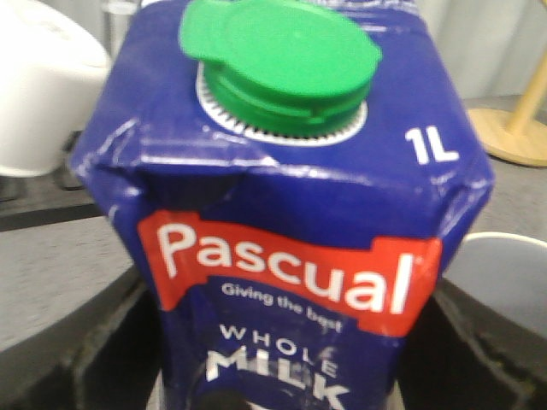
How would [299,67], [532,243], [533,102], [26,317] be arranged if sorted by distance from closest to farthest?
[299,67], [532,243], [26,317], [533,102]

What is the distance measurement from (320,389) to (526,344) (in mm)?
39

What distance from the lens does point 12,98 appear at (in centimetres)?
24.6

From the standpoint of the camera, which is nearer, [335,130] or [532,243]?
[335,130]

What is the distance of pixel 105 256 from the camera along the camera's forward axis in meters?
0.302

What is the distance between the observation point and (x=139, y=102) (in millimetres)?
66

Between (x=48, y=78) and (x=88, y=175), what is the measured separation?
22.5 cm

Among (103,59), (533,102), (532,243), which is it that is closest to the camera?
(532,243)

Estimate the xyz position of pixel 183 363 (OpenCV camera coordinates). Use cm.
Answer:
(-1.9, 3.6, 8.7)

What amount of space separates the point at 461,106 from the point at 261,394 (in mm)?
70

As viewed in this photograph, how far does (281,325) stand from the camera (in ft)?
0.256

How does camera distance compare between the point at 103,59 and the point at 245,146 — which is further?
the point at 103,59

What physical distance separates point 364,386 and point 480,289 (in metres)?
0.159

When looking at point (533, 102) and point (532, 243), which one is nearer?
point (532, 243)

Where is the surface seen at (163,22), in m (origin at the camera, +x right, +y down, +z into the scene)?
(-0.021, -0.031, 0.080)

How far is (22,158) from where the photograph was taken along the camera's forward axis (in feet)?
0.907

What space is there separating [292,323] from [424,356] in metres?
0.023

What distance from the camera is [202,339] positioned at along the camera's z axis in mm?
83

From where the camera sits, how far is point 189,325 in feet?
0.265

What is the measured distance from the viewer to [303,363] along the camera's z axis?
0.083 metres

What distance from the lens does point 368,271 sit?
0.066 metres

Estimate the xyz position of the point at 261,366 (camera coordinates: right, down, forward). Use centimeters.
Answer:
(-0.2, 3.6, 8.6)

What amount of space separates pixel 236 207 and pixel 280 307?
0.077 ft
